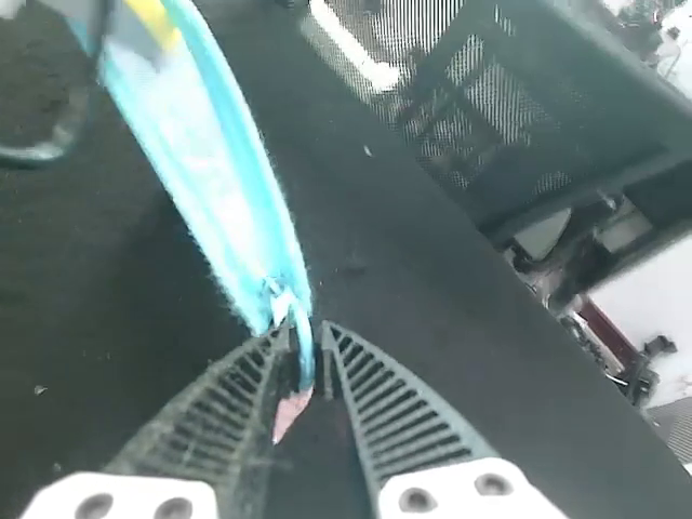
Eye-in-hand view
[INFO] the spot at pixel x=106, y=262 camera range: 11.9 inches.
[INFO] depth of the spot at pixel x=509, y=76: 17.3 inches.
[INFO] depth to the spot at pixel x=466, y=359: 15.6 inches.
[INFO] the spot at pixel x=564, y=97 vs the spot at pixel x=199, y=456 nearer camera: The spot at pixel x=199, y=456.
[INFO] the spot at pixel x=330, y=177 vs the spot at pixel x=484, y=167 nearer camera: The spot at pixel x=330, y=177.
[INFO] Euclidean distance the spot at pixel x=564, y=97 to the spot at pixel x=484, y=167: 4.4 inches.
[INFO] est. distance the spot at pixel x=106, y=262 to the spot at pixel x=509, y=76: 14.3 inches.
